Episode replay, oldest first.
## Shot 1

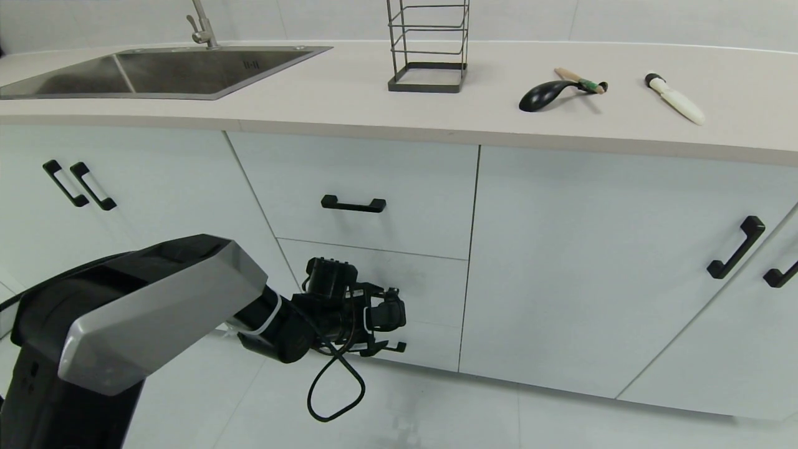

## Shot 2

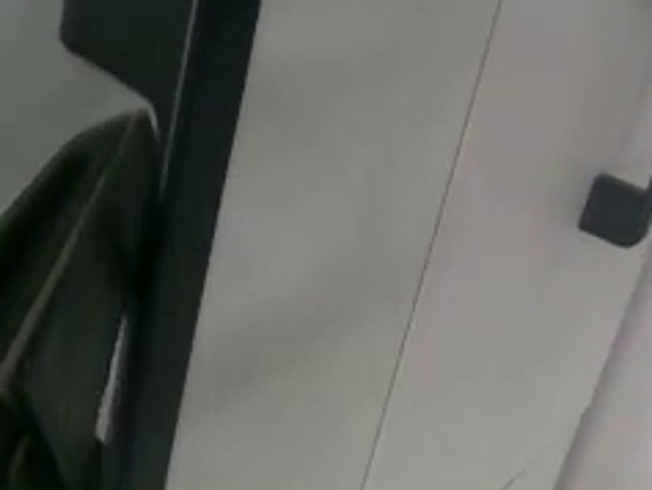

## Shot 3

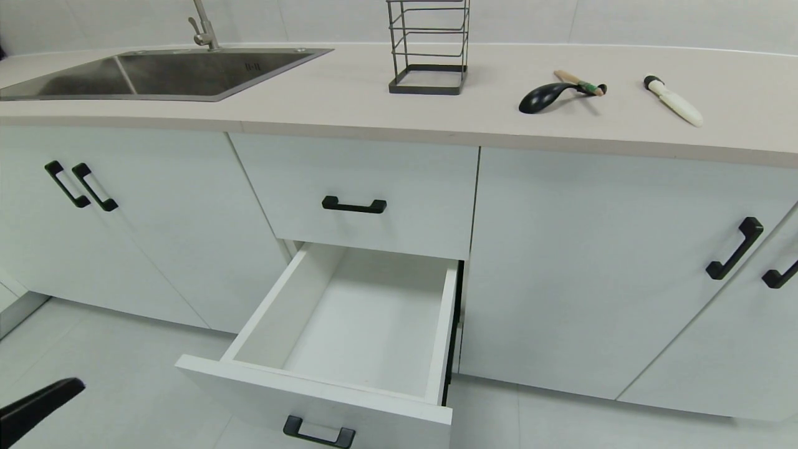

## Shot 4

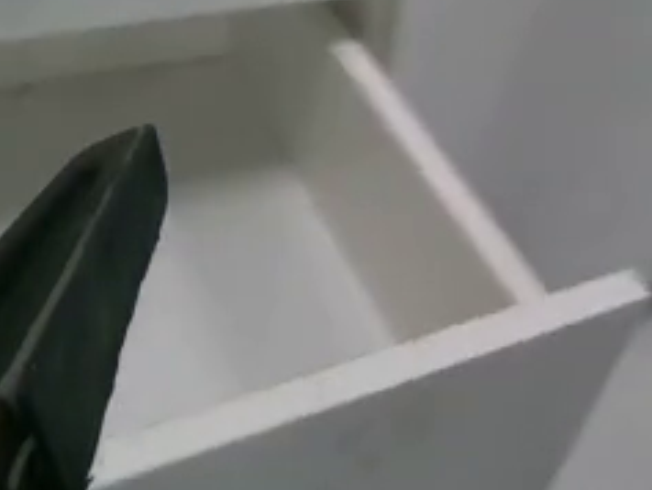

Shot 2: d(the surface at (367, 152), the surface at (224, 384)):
0.060 m
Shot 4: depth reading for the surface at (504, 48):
0.633 m
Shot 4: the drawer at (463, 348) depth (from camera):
0.361 m
